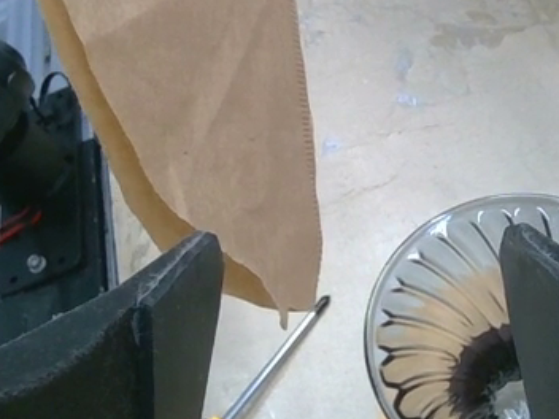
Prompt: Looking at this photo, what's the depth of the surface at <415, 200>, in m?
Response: 0.47 metres or so.

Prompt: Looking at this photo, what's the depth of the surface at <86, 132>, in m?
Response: 0.62 metres or so.

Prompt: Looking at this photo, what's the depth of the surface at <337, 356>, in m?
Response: 0.43 metres or so.

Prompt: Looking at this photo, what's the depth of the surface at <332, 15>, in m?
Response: 0.59 metres or so.

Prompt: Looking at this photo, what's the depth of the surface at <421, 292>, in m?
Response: 0.26 metres or so.

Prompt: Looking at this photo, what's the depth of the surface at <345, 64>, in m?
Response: 0.56 metres or so.

